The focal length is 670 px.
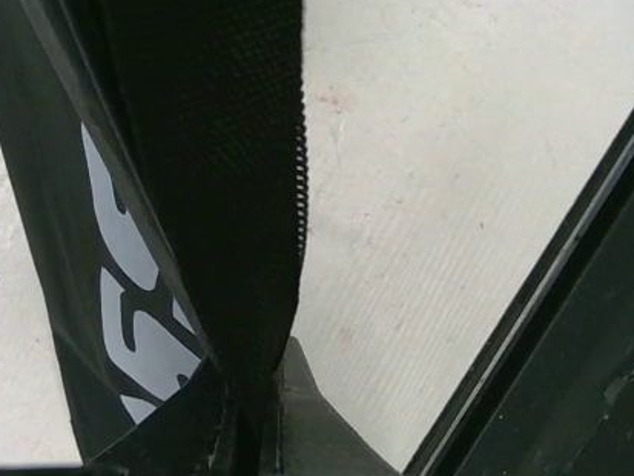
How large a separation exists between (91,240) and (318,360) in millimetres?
115

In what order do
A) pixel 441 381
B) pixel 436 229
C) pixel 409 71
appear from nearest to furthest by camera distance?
1. pixel 409 71
2. pixel 436 229
3. pixel 441 381

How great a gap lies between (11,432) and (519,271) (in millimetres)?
234

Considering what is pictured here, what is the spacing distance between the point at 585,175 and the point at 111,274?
0.215 metres

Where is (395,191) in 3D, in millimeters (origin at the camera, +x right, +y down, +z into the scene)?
(33, -19, 284)

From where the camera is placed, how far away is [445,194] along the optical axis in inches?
11.48

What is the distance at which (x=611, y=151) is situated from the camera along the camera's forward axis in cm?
31.3

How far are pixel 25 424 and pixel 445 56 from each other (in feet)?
0.744

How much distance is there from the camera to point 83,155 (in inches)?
8.72

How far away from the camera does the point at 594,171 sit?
31.3 cm

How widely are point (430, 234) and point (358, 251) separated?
34 mm

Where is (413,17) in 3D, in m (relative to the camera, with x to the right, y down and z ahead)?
(0.038, -0.086, 0.266)

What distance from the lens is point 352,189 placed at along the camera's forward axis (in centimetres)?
27.7

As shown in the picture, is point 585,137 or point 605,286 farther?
point 605,286

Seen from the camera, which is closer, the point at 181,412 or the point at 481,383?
the point at 181,412

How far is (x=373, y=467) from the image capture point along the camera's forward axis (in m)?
0.076

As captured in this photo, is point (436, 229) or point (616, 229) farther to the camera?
point (616, 229)

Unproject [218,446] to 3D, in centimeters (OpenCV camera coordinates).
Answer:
(-1.3, 2.7, 8.4)

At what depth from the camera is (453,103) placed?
0.923 ft

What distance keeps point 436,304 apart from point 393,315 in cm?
2.1

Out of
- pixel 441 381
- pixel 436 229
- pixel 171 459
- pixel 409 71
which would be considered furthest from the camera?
pixel 441 381

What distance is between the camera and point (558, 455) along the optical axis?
35.2cm

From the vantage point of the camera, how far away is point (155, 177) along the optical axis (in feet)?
0.297
